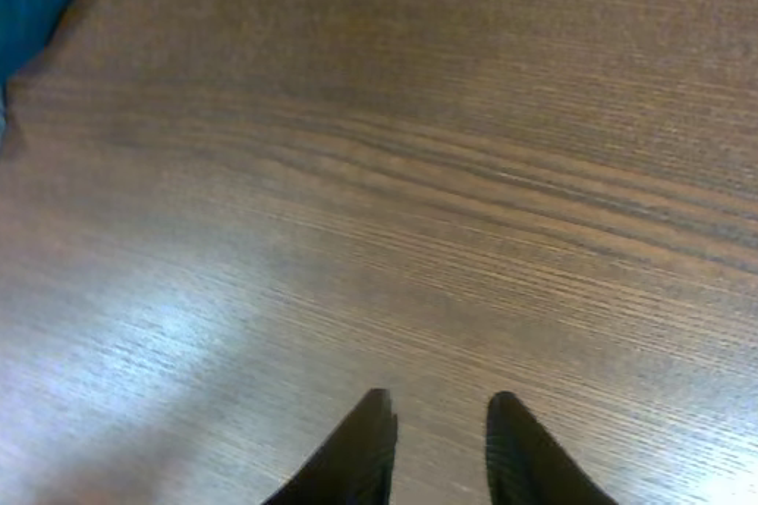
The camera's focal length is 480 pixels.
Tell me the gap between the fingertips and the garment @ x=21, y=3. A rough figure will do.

About 0.34 m.

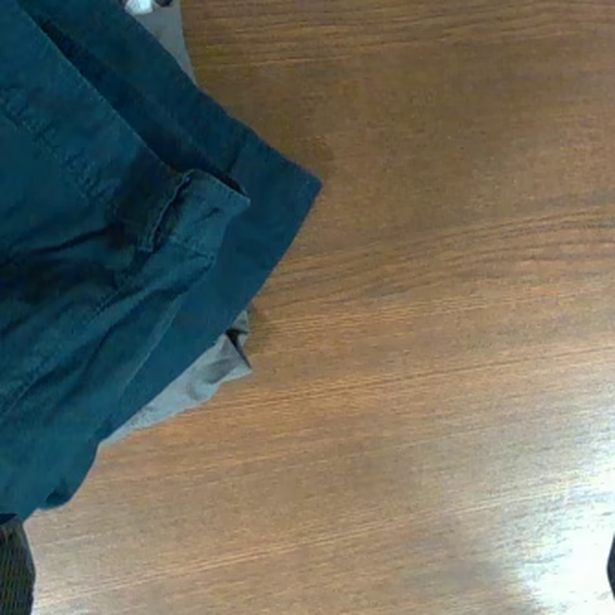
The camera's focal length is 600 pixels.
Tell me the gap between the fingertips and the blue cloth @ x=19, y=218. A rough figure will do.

About 0.28 m.

